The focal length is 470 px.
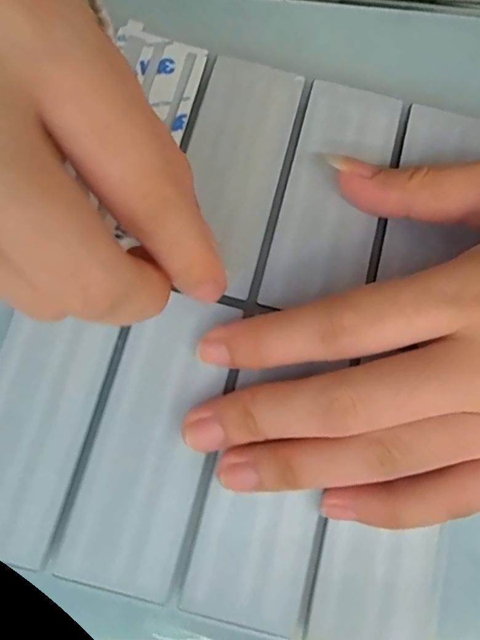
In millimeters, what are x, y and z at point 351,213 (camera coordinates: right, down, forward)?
(41, -39, 171)

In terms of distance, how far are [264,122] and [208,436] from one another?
0.117m

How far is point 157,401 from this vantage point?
15.3cm

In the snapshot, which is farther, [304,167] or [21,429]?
[304,167]

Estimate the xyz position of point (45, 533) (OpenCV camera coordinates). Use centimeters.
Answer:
(-5.9, 6.5, 14.2)

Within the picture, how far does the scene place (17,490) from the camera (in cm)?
14.4

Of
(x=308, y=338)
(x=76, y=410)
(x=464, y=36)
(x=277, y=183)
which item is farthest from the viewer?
(x=464, y=36)

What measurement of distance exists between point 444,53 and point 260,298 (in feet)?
0.516

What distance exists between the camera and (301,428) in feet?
0.431

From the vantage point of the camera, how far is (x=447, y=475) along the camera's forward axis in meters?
0.131

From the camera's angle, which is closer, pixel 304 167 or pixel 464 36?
pixel 304 167

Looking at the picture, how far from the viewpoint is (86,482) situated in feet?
0.480

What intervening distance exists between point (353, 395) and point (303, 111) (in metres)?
0.116

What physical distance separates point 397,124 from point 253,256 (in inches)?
3.06

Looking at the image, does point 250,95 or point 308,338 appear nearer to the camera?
point 308,338

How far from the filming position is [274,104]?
179 millimetres

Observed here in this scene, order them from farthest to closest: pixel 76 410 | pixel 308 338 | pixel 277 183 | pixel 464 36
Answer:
pixel 464 36 > pixel 277 183 > pixel 76 410 > pixel 308 338

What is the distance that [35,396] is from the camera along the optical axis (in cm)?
15.1

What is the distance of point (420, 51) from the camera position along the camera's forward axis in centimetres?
22.3

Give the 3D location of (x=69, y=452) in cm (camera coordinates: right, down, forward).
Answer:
(-5.4, 4.2, 14.8)

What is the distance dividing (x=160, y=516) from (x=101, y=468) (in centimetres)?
2.4

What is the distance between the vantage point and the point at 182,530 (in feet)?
0.472

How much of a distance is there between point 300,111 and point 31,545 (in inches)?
6.90
